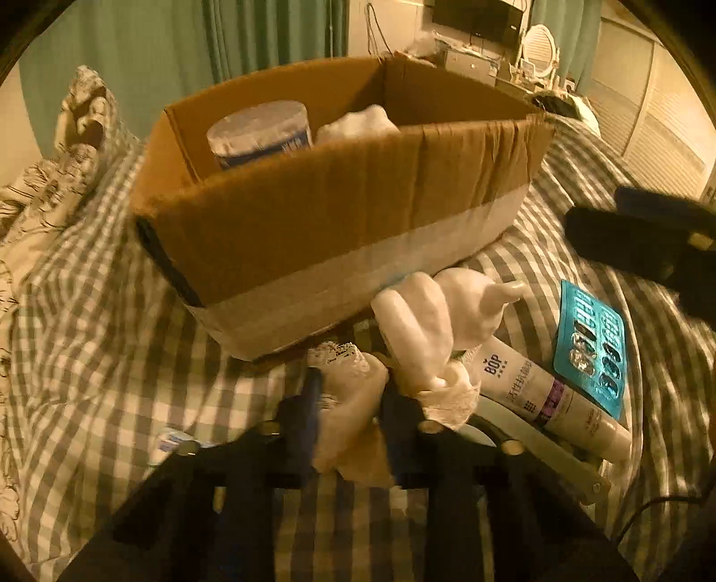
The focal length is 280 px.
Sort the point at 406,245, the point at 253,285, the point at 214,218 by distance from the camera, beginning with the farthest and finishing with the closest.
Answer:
the point at 406,245
the point at 253,285
the point at 214,218

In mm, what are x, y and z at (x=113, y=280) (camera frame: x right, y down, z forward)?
(-200, -22, 171)

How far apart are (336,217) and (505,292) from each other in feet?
0.239

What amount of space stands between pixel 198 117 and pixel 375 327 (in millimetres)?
206

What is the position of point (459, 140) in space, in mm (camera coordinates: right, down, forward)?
(39, -58, 78)

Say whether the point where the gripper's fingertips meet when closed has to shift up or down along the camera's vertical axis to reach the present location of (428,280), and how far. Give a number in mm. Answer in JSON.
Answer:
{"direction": "up", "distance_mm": 45}

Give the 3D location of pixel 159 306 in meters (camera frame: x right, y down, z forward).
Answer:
(-0.117, 0.000, 0.143)

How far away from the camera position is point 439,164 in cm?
8.3

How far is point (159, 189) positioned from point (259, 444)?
0.096 meters

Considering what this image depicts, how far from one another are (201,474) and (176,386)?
0.280 ft

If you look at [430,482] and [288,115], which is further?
[288,115]

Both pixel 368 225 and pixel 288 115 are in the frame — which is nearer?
pixel 368 225

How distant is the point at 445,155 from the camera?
8.1 cm

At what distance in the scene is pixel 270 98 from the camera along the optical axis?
0.173 metres

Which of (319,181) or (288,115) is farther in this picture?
(288,115)

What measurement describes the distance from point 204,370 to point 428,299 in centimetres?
12.3

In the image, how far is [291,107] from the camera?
0.428ft

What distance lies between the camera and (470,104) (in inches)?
5.92

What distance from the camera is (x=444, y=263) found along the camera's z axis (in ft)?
0.472

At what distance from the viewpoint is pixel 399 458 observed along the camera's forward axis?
0.070 metres

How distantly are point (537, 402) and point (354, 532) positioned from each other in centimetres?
10.1

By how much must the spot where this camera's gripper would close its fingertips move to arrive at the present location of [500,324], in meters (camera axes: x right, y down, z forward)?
(0.083, -0.025, 0.003)

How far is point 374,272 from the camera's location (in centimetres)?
11.3

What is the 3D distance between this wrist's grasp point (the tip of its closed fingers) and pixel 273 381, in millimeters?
42

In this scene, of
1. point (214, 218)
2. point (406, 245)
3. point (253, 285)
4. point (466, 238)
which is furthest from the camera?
point (466, 238)

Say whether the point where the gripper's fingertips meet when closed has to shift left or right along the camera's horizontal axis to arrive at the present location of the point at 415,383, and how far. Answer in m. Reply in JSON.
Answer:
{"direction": "right", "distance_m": 0.027}

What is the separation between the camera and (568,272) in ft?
0.560
